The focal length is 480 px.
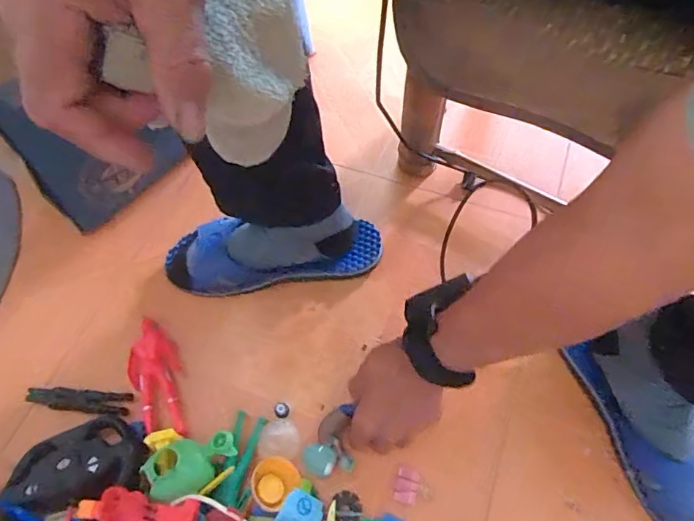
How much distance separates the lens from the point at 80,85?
0.201 meters

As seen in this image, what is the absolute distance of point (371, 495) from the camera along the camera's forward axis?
1.591 feet

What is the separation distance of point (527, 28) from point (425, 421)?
36.8cm

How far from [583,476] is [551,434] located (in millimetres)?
48

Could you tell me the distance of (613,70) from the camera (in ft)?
1.372

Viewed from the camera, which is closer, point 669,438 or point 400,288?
point 669,438

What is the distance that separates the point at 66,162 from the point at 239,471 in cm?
40.2

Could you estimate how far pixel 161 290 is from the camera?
613 mm

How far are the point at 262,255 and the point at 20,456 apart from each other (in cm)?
34.0

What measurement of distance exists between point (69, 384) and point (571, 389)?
56.3 cm

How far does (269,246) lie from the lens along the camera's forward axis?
60.8 cm

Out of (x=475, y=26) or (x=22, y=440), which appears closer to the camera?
(x=475, y=26)

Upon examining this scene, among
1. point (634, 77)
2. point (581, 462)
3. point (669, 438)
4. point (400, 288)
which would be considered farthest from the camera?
point (400, 288)

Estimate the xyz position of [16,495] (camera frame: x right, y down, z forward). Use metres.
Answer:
(-0.321, 0.228, 0.467)

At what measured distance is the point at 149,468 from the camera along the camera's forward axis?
46.2 centimetres

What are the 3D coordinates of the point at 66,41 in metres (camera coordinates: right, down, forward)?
(-0.111, -0.087, 0.191)

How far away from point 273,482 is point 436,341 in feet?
0.804

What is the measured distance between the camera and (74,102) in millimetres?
200

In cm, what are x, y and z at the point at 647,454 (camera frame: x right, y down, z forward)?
(28.8, 18.7, 46.2)

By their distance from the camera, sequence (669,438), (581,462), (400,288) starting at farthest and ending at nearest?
(400,288), (581,462), (669,438)

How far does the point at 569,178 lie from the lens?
67.2cm

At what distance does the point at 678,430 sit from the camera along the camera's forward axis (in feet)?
1.479

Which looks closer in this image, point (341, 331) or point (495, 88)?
point (495, 88)
